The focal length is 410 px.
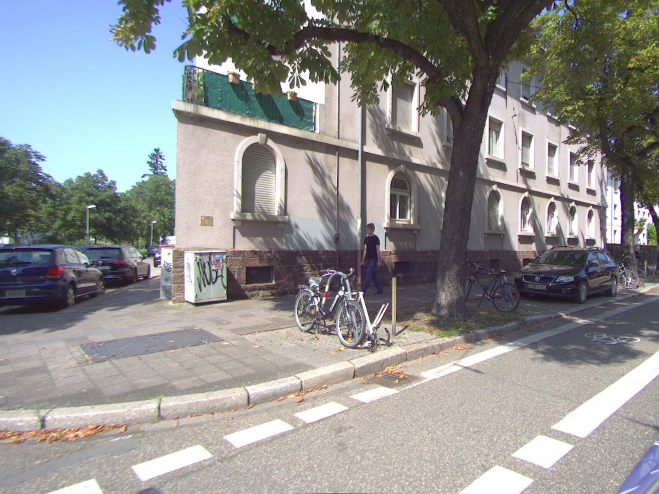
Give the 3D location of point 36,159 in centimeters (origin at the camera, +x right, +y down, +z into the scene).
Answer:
(-2143, -617, 3047)

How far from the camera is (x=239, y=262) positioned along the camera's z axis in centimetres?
950

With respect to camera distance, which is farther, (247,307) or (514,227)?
(514,227)

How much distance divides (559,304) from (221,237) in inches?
334

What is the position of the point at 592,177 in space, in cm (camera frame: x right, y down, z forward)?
(1644, -419, 2514)

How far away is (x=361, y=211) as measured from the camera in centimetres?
1191

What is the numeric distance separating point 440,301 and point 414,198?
6464 millimetres

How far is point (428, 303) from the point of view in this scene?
9.13 m

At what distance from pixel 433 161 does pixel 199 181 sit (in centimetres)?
850

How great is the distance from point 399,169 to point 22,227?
2690 centimetres

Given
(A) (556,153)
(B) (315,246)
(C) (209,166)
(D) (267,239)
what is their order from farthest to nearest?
(A) (556,153) → (B) (315,246) → (D) (267,239) → (C) (209,166)

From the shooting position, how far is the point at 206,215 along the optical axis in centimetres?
908

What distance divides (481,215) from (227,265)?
11.4 meters

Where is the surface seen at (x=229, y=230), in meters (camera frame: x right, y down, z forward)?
(-2.29, -0.36, 9.43)

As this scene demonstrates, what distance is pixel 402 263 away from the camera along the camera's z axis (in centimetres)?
1353

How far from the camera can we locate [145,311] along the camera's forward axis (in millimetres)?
8027

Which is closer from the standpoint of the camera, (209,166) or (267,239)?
(209,166)

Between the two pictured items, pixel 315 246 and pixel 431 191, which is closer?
pixel 315 246

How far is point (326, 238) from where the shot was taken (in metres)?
11.3

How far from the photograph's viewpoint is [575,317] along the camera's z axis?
8.83m

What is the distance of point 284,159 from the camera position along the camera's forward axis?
407 inches

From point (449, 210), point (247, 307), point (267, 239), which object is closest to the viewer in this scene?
point (449, 210)

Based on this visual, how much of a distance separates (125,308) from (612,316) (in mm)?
10466
